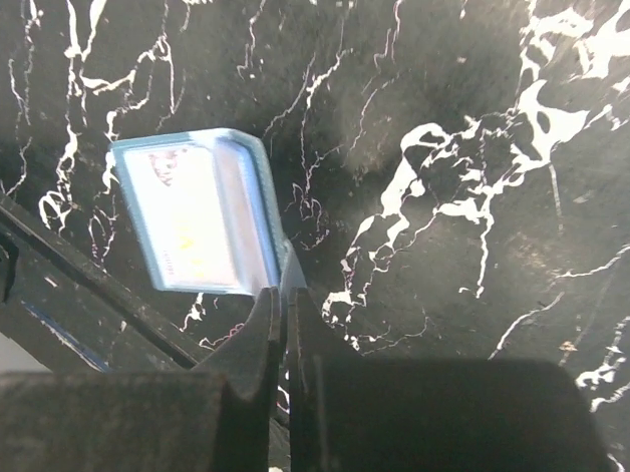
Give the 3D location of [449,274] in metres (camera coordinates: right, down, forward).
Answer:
(0.069, 0.020, 0.226)

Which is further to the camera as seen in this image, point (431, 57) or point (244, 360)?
point (431, 57)

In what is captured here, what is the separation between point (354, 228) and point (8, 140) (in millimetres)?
261

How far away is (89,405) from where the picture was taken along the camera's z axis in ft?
0.113

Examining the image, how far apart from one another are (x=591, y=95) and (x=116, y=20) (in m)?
0.237

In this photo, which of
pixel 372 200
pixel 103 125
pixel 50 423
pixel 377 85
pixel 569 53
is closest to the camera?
pixel 50 423

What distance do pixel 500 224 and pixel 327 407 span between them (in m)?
0.191

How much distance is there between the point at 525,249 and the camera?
209 mm

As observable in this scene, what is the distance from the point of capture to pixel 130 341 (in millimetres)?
344

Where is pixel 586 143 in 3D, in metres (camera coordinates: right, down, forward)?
(0.112, -0.038, 0.185)

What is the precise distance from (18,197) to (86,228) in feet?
0.224

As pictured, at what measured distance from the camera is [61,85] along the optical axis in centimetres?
26.7

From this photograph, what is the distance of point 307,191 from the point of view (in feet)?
0.776

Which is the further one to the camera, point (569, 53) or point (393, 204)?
point (393, 204)

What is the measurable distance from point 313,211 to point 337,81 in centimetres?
6.9

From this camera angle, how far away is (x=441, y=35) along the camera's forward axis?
188 millimetres

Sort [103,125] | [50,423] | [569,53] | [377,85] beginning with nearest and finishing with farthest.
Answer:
[50,423], [569,53], [377,85], [103,125]

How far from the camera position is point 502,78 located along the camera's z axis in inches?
7.32

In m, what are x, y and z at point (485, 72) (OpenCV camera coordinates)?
(0.071, -0.069, 0.187)

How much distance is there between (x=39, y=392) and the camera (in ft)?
0.115

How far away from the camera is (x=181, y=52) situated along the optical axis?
0.231 m

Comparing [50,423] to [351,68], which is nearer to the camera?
[50,423]

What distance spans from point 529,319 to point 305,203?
0.128m
